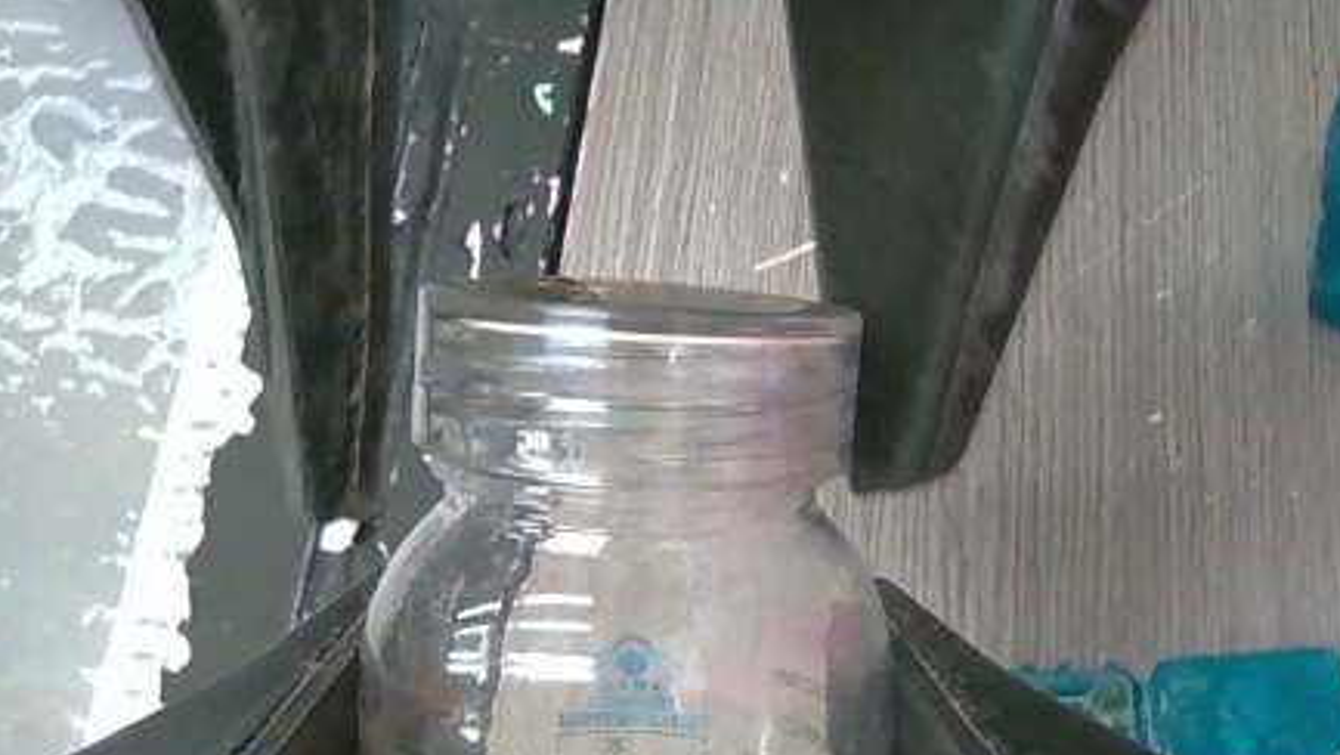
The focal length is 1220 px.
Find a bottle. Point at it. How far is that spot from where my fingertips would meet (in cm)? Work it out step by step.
Where the fingertips would meet: at (627, 602), depth ≈ 14.9 cm
Bottle: at (623, 691), depth ≈ 9.5 cm
Forward = object depth - fingertip depth = 9.5 - 14.9 = -5.4 cm
Right of the fingertips ≈ 0.0 cm
Down from the fingertips ≈ 0.1 cm
Total distance = √(forward² + right² + down²) = √((-5.4)² + 0.0² + 0.1²) = 5.4 cm
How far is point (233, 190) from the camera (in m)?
0.108
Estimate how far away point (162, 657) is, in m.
0.371
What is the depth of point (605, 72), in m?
0.399
